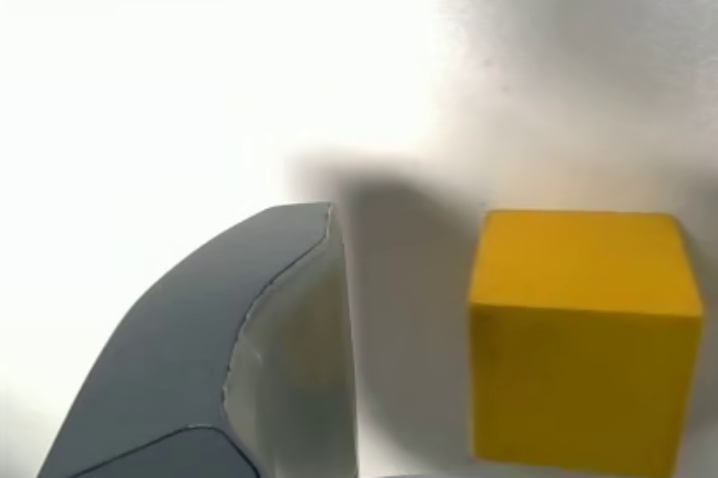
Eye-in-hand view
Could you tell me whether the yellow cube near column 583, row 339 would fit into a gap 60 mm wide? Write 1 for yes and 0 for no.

1

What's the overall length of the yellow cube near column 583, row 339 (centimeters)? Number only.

5.4

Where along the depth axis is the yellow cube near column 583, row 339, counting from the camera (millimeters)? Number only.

117

